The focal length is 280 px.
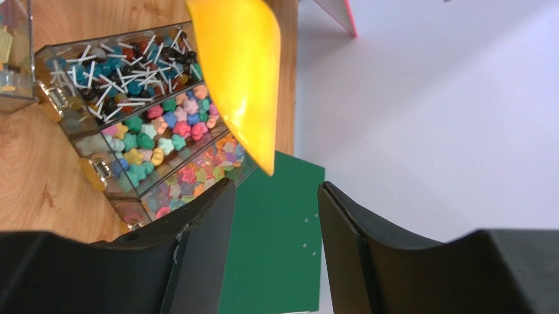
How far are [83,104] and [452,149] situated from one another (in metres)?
0.643

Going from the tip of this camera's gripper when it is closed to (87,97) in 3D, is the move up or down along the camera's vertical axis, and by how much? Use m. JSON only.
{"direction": "up", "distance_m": 0.079}

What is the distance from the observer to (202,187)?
0.423 m

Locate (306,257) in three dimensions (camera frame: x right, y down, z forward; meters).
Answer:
(0.064, 0.216, 0.595)

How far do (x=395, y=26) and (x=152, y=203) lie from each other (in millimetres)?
675

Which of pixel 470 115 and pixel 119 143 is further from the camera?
pixel 470 115

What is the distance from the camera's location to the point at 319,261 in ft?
2.044

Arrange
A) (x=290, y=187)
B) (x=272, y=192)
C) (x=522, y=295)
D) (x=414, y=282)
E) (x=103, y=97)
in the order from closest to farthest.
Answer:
(x=522, y=295) → (x=414, y=282) → (x=103, y=97) → (x=272, y=192) → (x=290, y=187)

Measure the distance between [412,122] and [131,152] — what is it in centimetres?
57.1

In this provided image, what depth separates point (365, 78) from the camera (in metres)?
0.703

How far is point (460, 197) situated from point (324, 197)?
0.568 meters

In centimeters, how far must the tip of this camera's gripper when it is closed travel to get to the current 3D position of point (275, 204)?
42.0

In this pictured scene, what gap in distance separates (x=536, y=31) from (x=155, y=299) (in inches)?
31.12

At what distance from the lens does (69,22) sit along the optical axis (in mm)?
308

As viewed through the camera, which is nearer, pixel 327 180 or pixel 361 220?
pixel 361 220

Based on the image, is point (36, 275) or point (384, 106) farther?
point (384, 106)

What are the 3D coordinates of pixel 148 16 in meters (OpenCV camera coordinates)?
(-0.179, -0.196, 0.392)

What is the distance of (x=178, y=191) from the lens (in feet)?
1.282

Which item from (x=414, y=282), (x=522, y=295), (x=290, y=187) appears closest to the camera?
(x=522, y=295)

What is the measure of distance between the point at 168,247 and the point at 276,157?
522 mm

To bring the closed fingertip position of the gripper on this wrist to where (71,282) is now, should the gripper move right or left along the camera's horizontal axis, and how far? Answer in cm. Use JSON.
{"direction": "left", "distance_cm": 2.8}

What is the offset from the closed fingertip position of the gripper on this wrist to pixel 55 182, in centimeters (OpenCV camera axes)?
(-22.5, 1.0, 13.6)

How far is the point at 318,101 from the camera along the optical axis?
0.752 meters

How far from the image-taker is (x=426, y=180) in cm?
60.2

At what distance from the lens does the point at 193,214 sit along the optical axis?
97 millimetres

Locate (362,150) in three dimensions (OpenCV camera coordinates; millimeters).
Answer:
(208, -14, 677)

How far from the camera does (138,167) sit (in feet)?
1.090
